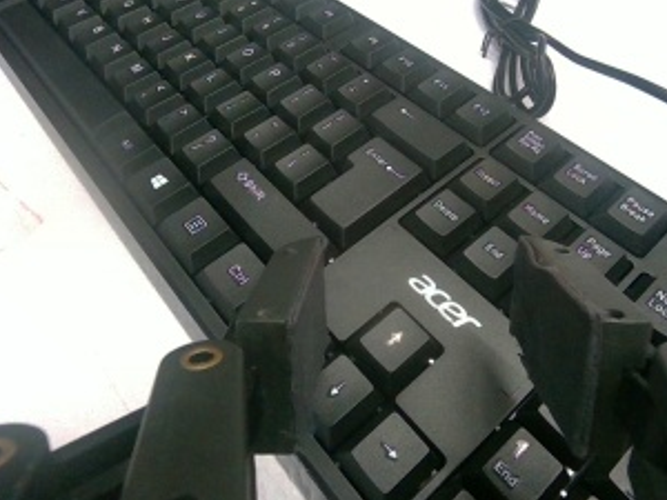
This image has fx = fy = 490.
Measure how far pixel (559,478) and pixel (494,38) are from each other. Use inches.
7.7

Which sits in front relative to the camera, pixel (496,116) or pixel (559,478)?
pixel (559,478)

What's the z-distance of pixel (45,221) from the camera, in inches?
7.2

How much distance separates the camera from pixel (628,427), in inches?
2.6

